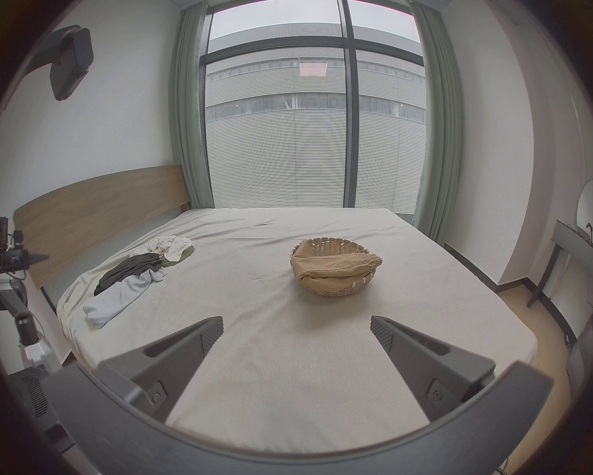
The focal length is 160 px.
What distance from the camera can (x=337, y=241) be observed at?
612 millimetres

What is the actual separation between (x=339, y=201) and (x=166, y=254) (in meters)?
1.409

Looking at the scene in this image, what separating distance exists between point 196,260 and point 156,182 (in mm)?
984

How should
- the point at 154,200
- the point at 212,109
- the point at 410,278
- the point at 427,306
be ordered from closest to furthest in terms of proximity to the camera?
the point at 427,306
the point at 410,278
the point at 154,200
the point at 212,109

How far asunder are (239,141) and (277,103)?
19.67 inches

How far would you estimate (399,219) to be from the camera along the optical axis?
1.080m

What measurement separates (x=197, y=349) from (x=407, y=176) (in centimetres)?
170.8

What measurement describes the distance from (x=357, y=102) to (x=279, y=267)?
55.67 inches

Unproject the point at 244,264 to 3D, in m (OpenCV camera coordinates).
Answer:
(-0.203, 0.103, 0.608)

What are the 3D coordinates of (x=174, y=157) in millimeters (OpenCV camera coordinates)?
(-1195, -793, 1238)

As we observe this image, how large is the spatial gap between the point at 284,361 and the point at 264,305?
170 mm

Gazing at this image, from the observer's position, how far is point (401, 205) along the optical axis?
1341 mm

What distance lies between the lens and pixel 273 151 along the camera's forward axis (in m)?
1.342

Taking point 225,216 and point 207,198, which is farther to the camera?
point 207,198

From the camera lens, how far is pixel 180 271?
0.559 m

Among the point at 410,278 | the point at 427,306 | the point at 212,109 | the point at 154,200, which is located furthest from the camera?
the point at 212,109

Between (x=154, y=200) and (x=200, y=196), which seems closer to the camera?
(x=154, y=200)

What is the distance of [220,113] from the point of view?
1.211 meters

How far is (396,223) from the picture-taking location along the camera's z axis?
98.4 centimetres

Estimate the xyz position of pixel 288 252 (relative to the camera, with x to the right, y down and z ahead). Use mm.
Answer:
(-29, 61, 674)

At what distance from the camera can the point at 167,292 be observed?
1.480 feet

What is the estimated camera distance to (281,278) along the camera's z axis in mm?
522

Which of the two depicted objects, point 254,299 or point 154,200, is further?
point 154,200
